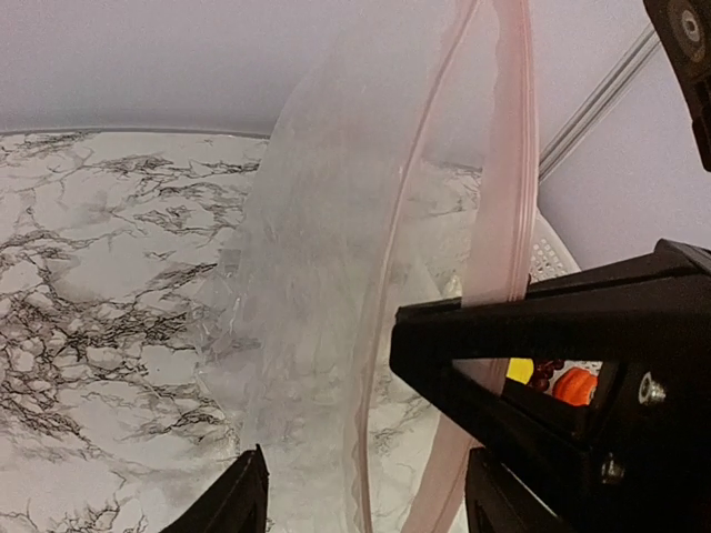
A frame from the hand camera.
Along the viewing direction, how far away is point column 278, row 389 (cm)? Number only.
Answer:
34.9
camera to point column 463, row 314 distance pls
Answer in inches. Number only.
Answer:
3.3
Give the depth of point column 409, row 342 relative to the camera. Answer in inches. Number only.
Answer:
3.6
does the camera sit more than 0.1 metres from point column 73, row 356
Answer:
yes
